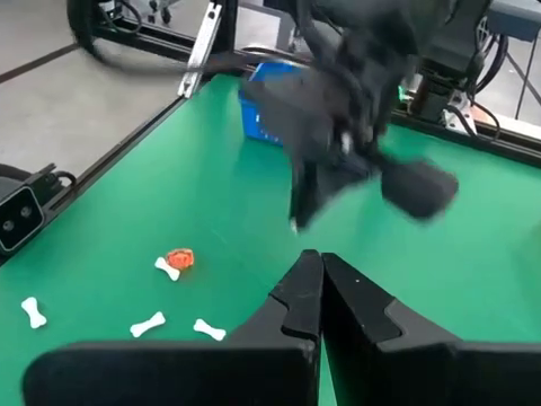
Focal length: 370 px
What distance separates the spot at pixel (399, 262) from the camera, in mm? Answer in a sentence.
Relative to the camera, the spot at pixel (399, 262) sits at a depth of 379 mm.
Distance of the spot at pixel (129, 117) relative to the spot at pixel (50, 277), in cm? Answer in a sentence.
The real-world distance between the spot at pixel (50, 277) and the spot at pixel (129, 117) is approximately 178 cm.
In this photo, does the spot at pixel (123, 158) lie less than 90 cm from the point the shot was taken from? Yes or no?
Yes
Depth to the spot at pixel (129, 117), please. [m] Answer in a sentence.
Along the camera's viewing axis, the spot at pixel (129, 117) is 1.92 m out.
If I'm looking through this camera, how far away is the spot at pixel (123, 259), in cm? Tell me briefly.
The depth of the spot at pixel (123, 259) is 33 cm.
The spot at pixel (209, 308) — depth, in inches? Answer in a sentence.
The estimated depth of the spot at pixel (209, 308) from the camera is 12 in.
